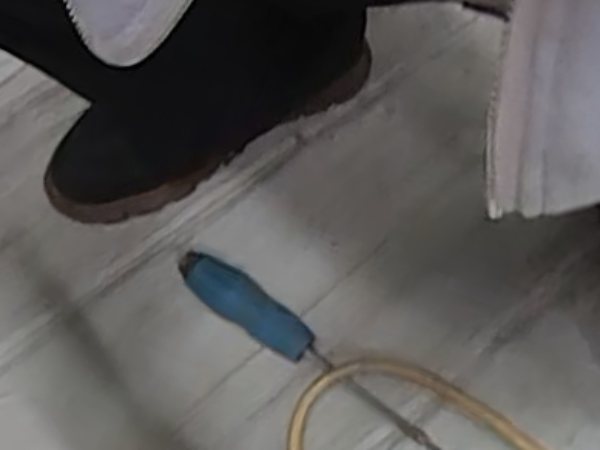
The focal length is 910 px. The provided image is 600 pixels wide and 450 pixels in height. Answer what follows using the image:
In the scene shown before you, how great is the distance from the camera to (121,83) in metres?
0.653

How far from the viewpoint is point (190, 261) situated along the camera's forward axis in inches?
22.90

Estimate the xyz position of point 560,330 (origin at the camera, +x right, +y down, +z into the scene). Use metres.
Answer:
(0.161, 0.065, 0.606)

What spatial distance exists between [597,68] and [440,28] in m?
0.521

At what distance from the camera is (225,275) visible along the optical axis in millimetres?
570

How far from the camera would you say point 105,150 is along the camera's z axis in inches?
24.88

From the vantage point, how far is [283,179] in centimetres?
64.8

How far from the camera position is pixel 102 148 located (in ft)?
2.074

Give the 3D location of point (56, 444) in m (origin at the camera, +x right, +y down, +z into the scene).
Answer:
(-0.150, 0.134, 0.553)

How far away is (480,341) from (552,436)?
0.068 meters

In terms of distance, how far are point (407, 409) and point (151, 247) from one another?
0.641ft

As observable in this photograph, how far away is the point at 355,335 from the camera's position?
1.927 ft

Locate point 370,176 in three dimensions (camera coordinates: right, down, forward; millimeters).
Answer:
(47, -35, 648)

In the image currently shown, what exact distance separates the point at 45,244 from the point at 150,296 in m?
0.084

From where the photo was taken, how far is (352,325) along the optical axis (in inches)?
23.25

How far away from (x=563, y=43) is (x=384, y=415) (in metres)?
0.391

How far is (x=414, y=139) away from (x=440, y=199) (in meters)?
0.053

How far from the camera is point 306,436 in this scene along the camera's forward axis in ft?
1.815
